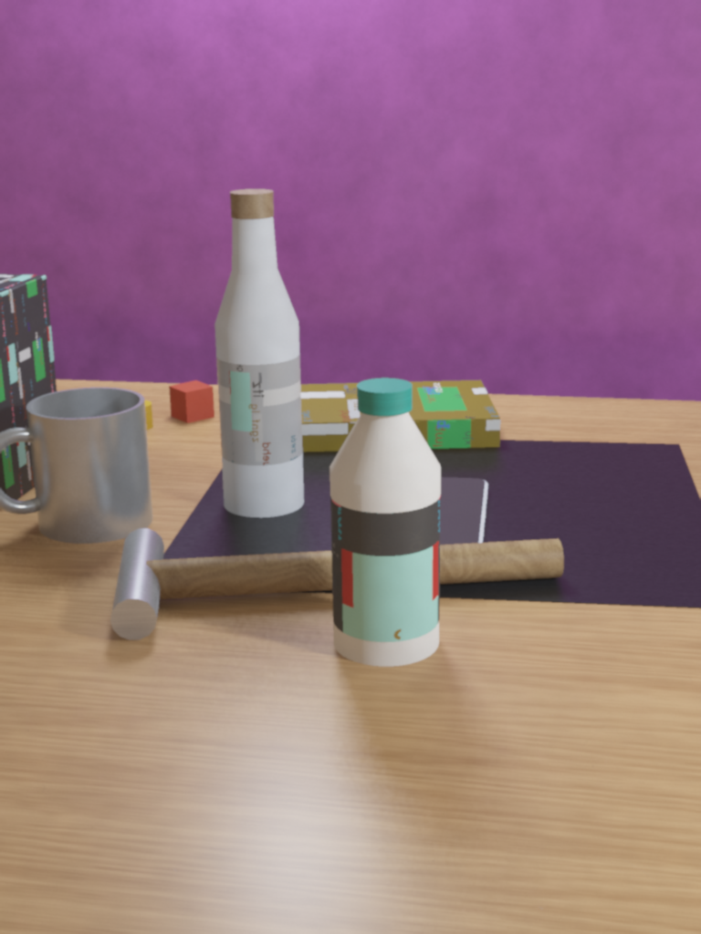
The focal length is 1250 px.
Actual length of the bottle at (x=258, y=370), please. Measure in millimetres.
about 234 millimeters
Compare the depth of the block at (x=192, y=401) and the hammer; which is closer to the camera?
the hammer
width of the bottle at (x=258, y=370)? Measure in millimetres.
about 58 millimeters
